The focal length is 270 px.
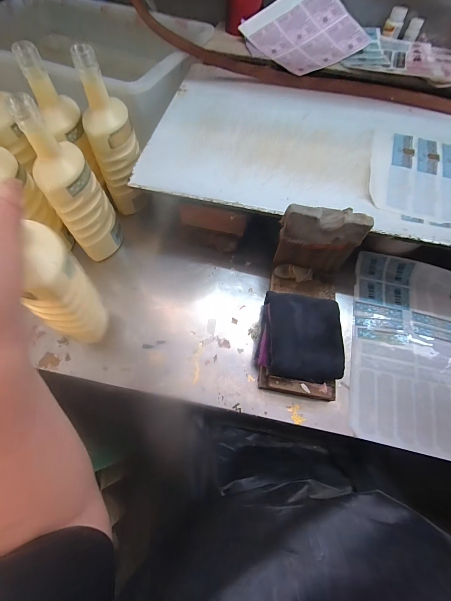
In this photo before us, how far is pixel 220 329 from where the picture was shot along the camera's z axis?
0.468m

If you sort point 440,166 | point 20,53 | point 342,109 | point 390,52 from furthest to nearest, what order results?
1. point 390,52
2. point 342,109
3. point 440,166
4. point 20,53

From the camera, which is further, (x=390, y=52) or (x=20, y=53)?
(x=390, y=52)

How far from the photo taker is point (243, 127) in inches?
20.35

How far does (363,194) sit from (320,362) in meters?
0.272

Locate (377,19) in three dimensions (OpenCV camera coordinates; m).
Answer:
(0.357, -0.663, 0.640)

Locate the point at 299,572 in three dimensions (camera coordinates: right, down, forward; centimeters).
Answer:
(5.5, 20.3, 20.3)

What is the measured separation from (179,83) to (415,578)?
806 millimetres

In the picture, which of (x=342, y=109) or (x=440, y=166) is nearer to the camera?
(x=440, y=166)

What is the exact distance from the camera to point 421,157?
1.565ft

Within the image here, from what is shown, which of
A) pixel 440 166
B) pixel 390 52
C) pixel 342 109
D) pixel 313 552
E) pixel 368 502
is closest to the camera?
pixel 313 552

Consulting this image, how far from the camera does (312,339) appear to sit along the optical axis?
412mm

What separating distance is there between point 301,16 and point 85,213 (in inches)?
25.84

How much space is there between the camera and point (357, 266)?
517 mm

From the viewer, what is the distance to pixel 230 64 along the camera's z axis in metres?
0.582

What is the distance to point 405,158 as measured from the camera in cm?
47.6

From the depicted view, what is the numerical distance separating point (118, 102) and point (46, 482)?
51.1cm

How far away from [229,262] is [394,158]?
0.342 meters

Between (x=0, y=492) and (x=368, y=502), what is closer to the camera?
(x=0, y=492)

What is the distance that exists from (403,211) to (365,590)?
17.64 inches

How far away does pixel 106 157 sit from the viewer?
1.467 feet

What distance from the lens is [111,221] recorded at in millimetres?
488

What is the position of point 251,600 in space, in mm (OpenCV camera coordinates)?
(18, 204, 185)
